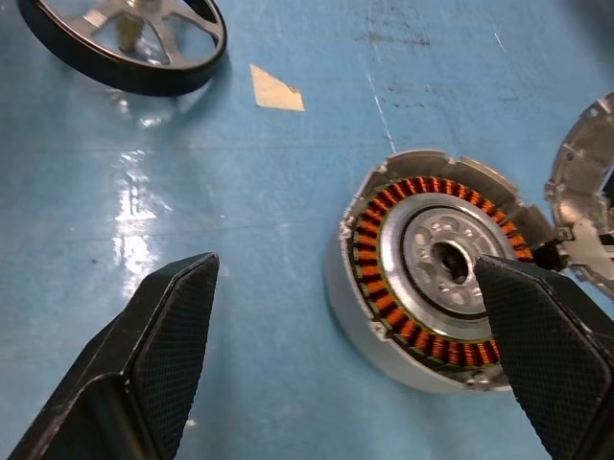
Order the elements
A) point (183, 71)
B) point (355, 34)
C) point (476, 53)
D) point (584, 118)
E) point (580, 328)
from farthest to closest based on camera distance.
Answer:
1. point (476, 53)
2. point (355, 34)
3. point (183, 71)
4. point (584, 118)
5. point (580, 328)

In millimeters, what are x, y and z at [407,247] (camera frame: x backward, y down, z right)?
(-143, 5, 39)

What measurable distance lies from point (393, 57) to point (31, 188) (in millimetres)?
210

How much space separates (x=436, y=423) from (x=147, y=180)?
0.494 feet

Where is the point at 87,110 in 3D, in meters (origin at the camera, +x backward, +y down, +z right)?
(-0.159, -0.053, -0.092)

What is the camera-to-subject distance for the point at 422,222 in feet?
0.495

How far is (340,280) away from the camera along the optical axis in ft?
0.446

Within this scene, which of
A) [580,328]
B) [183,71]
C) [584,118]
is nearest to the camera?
[580,328]

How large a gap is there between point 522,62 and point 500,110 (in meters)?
0.070

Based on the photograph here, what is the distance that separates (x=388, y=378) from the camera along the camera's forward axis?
0.489 ft

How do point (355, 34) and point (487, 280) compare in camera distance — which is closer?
point (487, 280)

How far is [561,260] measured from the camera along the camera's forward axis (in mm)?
150

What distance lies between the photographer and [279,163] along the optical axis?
0.582 feet

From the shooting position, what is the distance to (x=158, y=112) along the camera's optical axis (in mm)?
170

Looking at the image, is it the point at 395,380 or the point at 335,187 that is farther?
the point at 335,187

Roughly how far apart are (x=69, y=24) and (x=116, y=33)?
1.39 inches

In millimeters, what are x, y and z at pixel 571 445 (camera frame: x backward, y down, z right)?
(-65, 36, 46)

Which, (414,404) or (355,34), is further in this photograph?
(355,34)

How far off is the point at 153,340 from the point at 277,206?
0.357 feet

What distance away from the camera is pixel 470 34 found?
0.914ft

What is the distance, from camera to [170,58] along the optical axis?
17.1 centimetres

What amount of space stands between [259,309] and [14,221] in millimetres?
92

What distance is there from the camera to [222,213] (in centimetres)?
15.8
